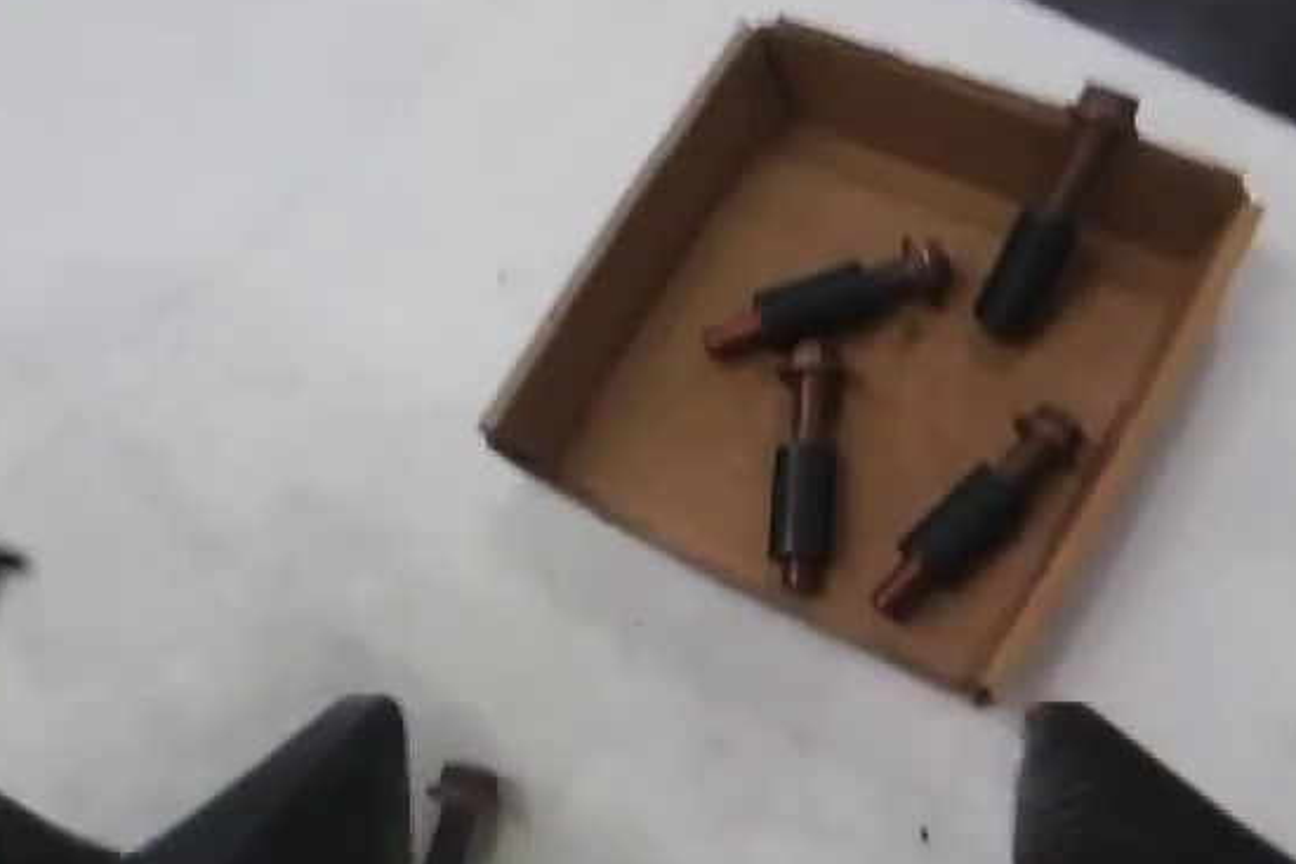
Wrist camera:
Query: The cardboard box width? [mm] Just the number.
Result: 157
